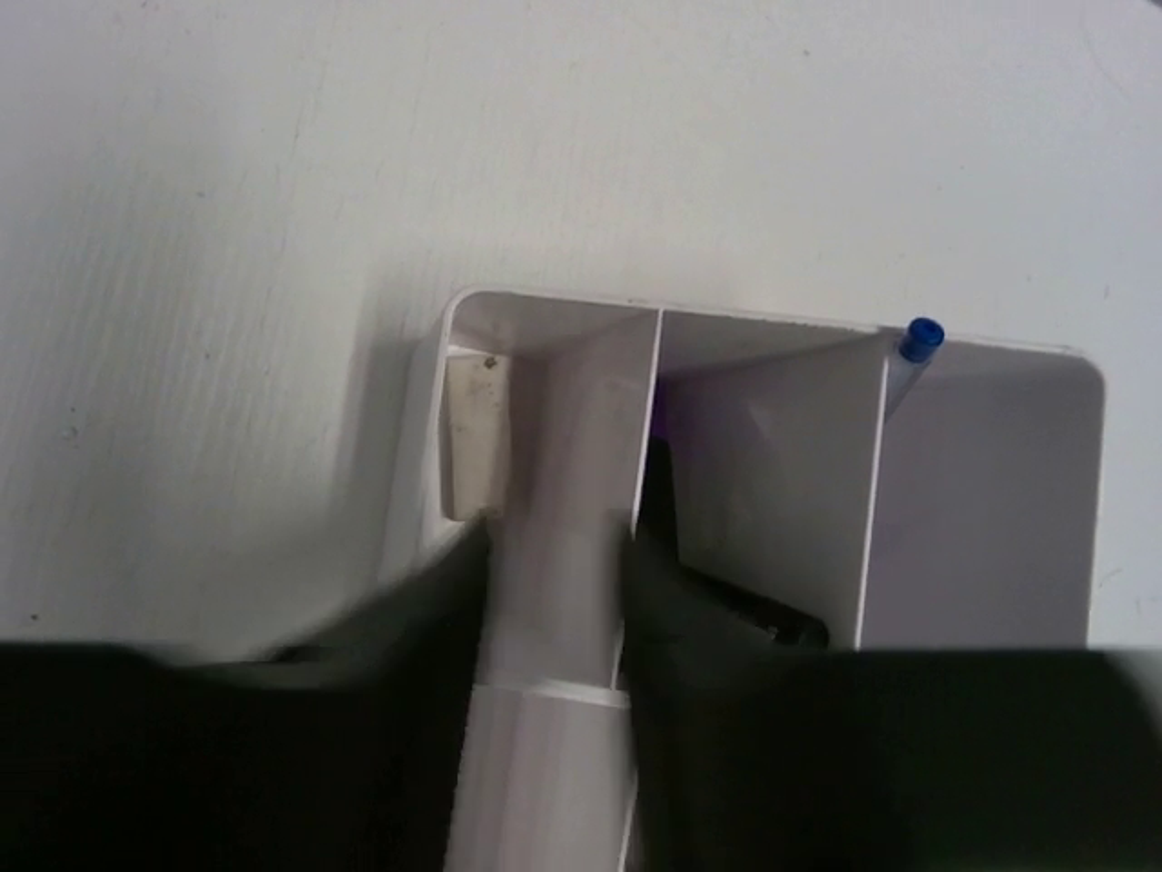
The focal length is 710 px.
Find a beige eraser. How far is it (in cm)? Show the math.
Pixel: (476, 438)
Edges: (447, 436), (509, 436)
Span in pixels = 509 - 447 = 62 px
Real span ~ 2.1 cm
Distance from the camera = focal length * real span / span in pixels = 710 * 2.1 / 62 = 24.0 cm
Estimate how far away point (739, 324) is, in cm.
17.6
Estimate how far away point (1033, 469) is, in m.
0.175
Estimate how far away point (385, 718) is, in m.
0.064
